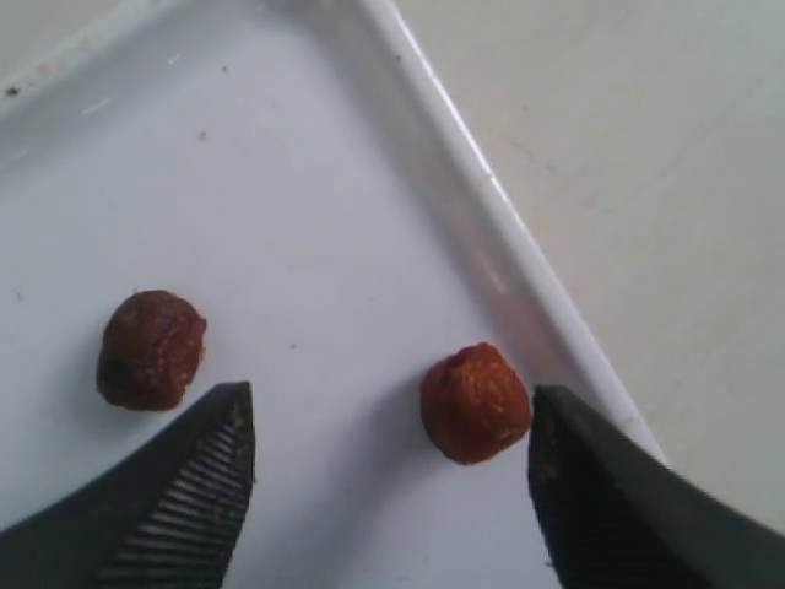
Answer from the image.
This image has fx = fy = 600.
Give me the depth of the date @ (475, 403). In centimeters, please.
I'd estimate 12.9 cm.
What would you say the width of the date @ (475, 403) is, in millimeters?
I'd put it at 24 mm.
